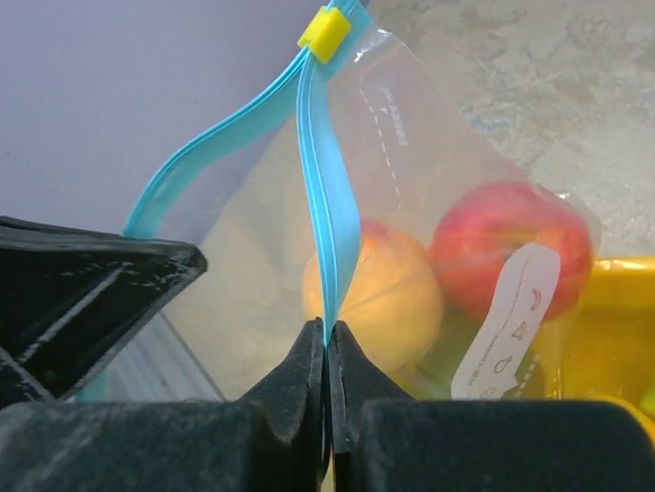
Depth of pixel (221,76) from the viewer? Close to 55.1cm.
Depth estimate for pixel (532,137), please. 41.1cm or so.
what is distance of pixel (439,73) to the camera Estimated at 49.2cm.
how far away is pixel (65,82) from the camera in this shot Roughly 46.1cm from the viewpoint.
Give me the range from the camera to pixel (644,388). Looks like 29.9cm.
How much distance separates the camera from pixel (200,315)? 56.6cm from the camera.
